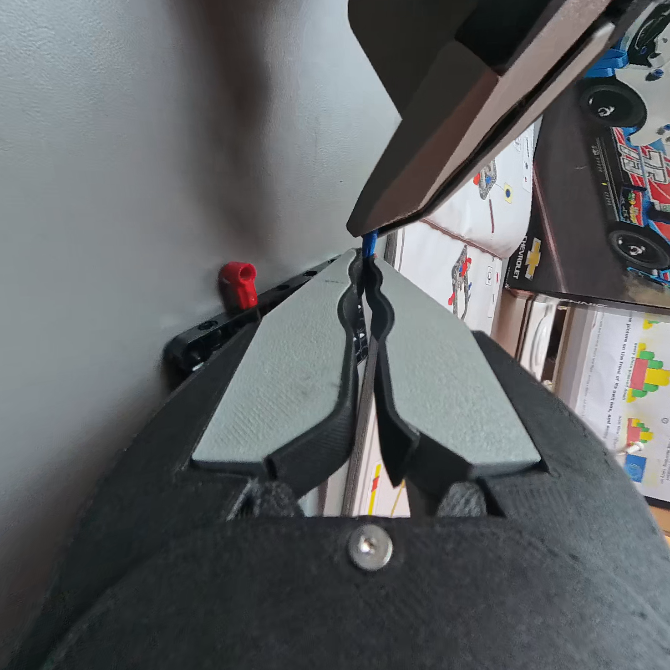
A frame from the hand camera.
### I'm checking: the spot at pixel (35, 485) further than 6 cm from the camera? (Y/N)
Y.

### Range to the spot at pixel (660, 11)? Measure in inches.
11.5

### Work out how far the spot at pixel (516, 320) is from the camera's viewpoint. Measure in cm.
43.4

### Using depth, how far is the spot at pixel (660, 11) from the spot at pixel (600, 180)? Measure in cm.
17.6

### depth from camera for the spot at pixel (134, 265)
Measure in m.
0.108

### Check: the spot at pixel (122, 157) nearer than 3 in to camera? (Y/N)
N.

